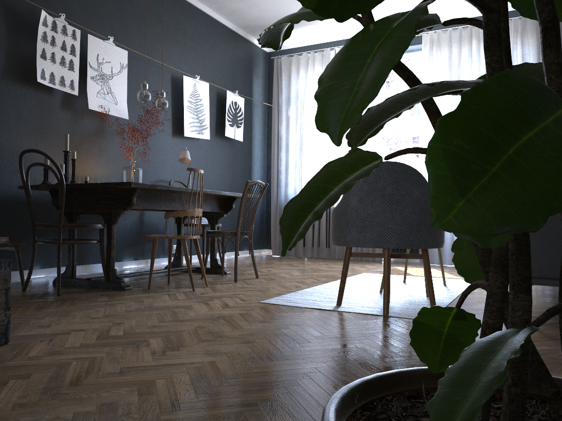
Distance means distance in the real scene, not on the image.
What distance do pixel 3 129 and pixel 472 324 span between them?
12.7 feet

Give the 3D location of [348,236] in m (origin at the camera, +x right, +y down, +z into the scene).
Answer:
(0.37, 0.10, 2.68)

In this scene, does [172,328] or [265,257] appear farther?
[265,257]

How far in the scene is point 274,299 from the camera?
3.02 meters

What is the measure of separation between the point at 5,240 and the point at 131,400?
8.03ft

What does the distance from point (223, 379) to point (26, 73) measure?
3311mm

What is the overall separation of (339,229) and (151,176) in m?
2.83

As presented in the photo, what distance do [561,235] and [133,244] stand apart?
12.2 ft

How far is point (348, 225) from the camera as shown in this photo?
268 cm

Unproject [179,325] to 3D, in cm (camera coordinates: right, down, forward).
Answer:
(-47, 50, 224)

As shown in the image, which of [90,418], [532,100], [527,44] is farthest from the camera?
[527,44]

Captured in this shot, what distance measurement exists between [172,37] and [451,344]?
17.4 ft

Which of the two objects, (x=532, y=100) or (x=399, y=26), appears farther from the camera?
(x=399, y=26)

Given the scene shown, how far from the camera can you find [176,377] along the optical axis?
59.3 inches

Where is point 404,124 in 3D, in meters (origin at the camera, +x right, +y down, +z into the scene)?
(1.61, -1.23, 6.35)

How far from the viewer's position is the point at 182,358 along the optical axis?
5.64ft

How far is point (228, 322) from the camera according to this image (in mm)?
2344

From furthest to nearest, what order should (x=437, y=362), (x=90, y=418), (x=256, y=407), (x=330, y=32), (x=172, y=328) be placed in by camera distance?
(x=330, y=32)
(x=172, y=328)
(x=256, y=407)
(x=90, y=418)
(x=437, y=362)

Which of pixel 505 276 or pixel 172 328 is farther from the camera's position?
pixel 172 328

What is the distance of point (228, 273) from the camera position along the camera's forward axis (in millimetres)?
4380

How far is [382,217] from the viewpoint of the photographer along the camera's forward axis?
2.56 m

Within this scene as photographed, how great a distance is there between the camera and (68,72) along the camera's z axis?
3.99 meters

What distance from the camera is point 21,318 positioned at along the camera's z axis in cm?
235
